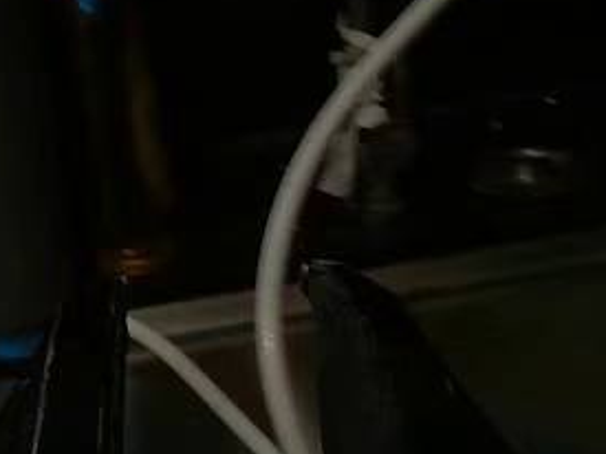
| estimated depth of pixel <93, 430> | 7.6 centimetres |
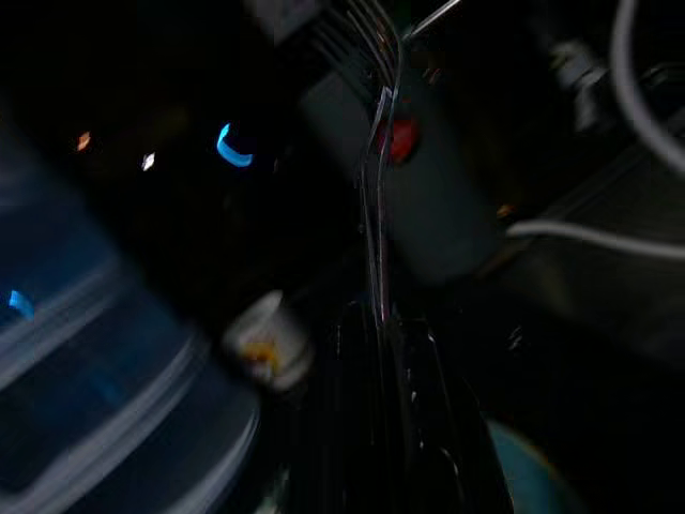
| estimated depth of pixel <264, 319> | 50.4 centimetres |
